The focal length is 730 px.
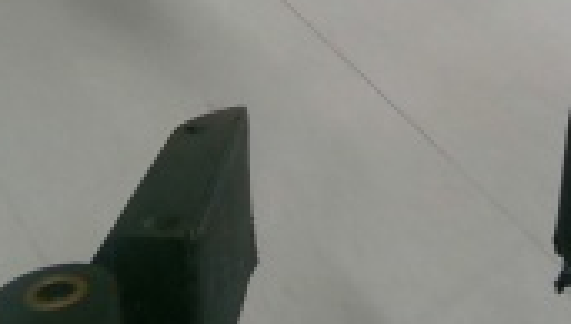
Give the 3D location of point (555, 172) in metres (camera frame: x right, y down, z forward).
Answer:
(0.067, 0.002, 0.176)

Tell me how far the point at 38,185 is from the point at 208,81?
0.05m

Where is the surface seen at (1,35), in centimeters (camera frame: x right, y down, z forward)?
(-8.1, -3.7, 21.3)

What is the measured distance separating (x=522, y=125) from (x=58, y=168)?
11.8cm

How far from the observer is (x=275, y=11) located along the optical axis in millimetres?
212

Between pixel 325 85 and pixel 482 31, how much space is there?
0.05 meters

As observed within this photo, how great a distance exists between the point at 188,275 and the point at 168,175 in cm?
1.5

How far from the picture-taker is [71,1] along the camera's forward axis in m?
0.22

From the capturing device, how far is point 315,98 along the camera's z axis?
193 mm

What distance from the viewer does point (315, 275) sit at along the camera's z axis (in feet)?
0.54

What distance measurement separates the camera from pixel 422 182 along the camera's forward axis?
0.18m

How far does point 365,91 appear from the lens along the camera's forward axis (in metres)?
0.19

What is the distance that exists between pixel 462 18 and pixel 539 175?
56 mm

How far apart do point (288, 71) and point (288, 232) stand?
0.05 metres

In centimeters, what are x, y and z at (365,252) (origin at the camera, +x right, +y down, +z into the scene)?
(1.9, 2.0, 16.7)

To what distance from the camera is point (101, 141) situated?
0.19 meters

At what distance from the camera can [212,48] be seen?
205 mm

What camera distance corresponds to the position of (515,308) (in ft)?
0.52
